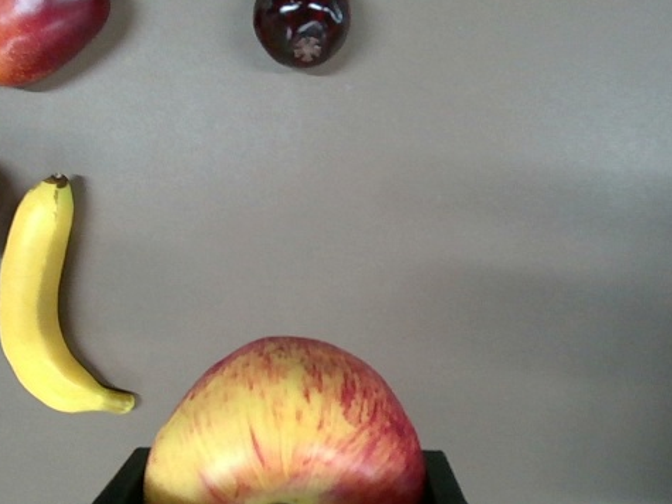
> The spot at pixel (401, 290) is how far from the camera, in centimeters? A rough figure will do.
About 42 cm
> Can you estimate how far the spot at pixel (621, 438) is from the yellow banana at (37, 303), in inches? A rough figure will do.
About 18 in
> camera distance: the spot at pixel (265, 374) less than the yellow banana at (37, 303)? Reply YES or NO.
YES
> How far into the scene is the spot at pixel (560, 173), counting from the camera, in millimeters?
About 394 mm
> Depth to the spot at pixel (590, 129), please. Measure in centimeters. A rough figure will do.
About 39 cm
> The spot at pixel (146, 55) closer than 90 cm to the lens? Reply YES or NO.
YES
